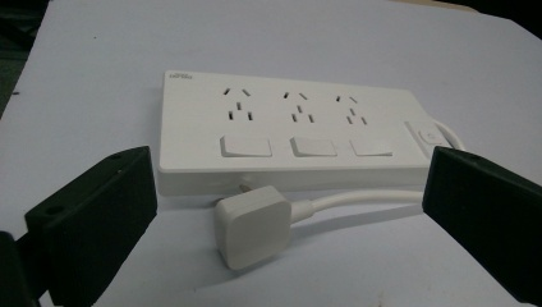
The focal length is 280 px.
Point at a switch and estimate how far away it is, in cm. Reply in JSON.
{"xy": [238, 146], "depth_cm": 16.3}
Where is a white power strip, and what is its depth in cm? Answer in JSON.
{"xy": [290, 134], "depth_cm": 18.2}
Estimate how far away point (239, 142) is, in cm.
16.5
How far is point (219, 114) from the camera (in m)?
0.178
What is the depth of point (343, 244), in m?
0.170
